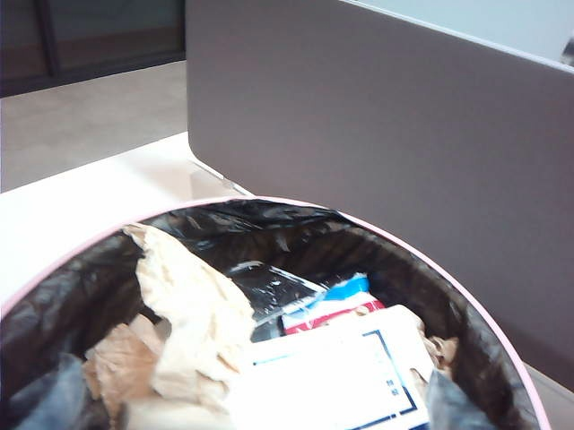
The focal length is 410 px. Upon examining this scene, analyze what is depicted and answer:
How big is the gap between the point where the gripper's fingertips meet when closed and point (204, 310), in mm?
86

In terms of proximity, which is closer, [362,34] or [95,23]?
[362,34]

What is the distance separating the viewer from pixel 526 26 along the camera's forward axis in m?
1.74

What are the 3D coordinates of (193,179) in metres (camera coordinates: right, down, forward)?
(-0.179, -0.062, 0.737)

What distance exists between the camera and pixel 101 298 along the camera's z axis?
8.50 inches

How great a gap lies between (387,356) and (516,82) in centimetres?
28.7

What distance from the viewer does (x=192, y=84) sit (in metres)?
0.66

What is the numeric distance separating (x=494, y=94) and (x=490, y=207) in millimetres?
116

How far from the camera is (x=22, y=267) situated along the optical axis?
1.740 ft

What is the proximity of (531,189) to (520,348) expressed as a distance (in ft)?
0.66

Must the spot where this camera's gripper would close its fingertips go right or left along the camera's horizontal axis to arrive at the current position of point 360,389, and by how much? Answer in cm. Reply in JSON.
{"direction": "right", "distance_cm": 4.1}

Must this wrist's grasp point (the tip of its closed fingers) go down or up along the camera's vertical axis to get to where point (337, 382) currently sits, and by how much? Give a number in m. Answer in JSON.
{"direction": "down", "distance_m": 0.041}

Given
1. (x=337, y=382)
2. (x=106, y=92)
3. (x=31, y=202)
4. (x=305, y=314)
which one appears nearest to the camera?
(x=337, y=382)

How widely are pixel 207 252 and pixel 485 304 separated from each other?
1.202 ft

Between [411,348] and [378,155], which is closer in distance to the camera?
[411,348]

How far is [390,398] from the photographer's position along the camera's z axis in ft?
0.62

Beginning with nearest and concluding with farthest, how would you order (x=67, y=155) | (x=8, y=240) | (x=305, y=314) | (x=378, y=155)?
(x=305, y=314) → (x=378, y=155) → (x=8, y=240) → (x=67, y=155)

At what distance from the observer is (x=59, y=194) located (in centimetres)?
65.6

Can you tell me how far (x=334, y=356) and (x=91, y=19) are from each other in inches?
120.39

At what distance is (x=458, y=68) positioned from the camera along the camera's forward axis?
1.269 feet

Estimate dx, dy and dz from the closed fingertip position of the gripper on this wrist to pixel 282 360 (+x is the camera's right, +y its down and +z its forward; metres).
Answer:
(0.005, 0.031, 0.094)

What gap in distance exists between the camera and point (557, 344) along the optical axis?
1.447ft

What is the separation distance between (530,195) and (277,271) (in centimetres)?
27.7

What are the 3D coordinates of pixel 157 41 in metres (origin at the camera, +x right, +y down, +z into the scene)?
(-1.004, -1.283, 3.054)

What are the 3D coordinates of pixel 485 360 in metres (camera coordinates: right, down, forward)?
(0.095, 0.072, 0.202)

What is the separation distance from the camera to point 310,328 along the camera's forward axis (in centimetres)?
20.9

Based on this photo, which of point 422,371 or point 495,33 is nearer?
point 422,371
